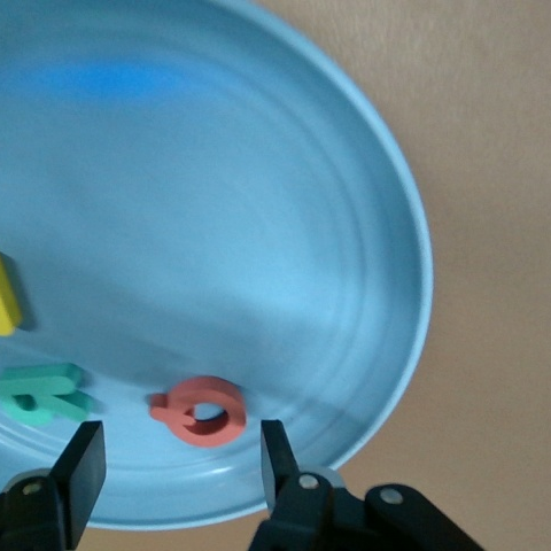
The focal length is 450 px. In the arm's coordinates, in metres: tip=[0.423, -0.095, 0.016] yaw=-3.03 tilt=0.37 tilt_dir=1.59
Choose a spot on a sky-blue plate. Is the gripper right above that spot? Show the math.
Sky-blue plate: at (363, 150)
Going straight down, the gripper lands at: (184, 415)
Gap right in the image: about 0.051 m
Gap up in the image: about 0.104 m
Image right, in the arm's axes = (cos(yaw), sin(yaw)) = (cos(-3.03), sin(-3.03)) = (-0.994, -0.111)
Image up, in the arm's axes = (-sin(yaw), cos(yaw)) = (0.111, -0.994)
Move = gap right * image right + gap up * image up = 0.051 * (-0.994, -0.111) + 0.104 * (0.111, -0.994) = (-0.039, -0.109) m
New position = tip + move = (0.423, -0.095) + (-0.039, -0.109) = (0.384, -0.204) m
Distance to move = sqrt((-0.039)^2 + (-0.109)^2) = 0.116 m
Lined up (within 0.02 m)? 0.116 >= 0.02, so no
